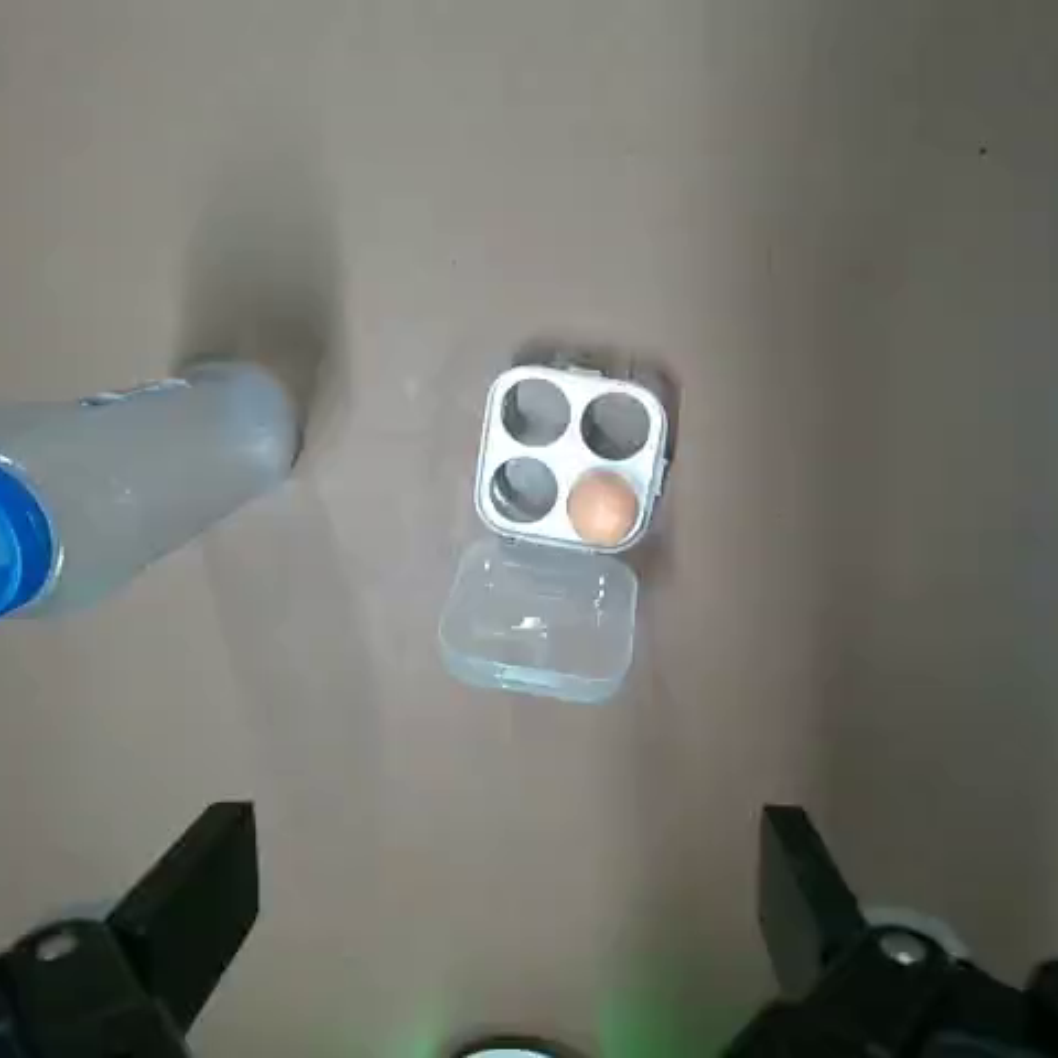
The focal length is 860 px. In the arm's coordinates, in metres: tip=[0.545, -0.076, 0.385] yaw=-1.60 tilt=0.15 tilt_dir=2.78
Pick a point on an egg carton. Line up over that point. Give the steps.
Egg carton: pixel (574, 452)
Spot straight below the gripper: (584, 465)
Gap right in the image ~ -0.006 m
Gap up in the image ~ 0.007 m
Image right, in the arm's axes = (cos(yaw), sin(yaw)) = (cos(-1.60), sin(-1.60)) = (-0.029, -1.000)
Image up, in the arm's axes = (-sin(yaw), cos(yaw)) = (1.000, -0.029)
Move = gap right * image right + gap up * image up = -0.006 * (-0.029, -1.000) + 0.007 * (1.000, -0.029) = (0.007, 0.006) m
Goal = tip + move = (0.545, -0.076) + (0.007, 0.006) = (0.552, -0.070) m
Length of the move = sqrt(0.007**2 + 0.006**2) = 0.009 m
Already lined up (within 0.02 m)? 0.009 < 0.02, so yes
